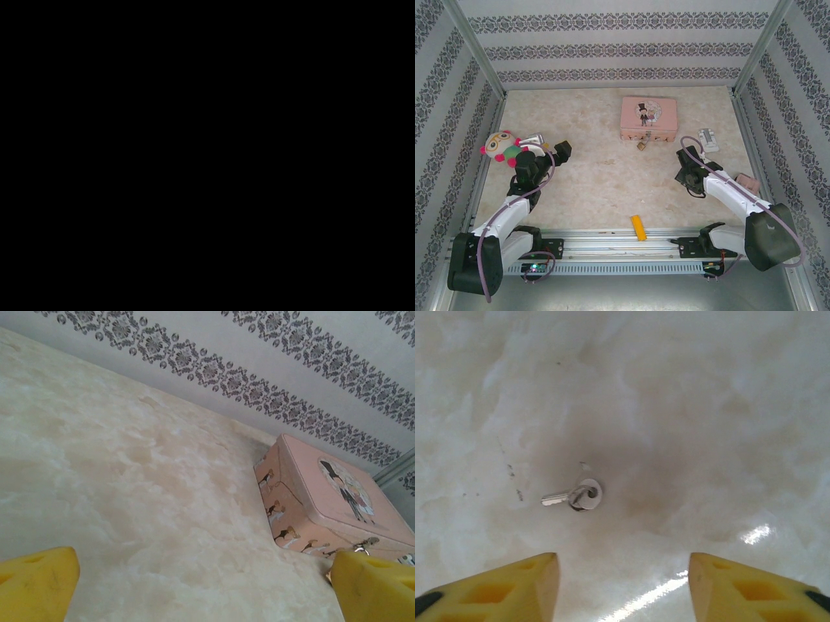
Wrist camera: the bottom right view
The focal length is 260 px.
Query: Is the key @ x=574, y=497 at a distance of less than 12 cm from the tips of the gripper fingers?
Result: Yep
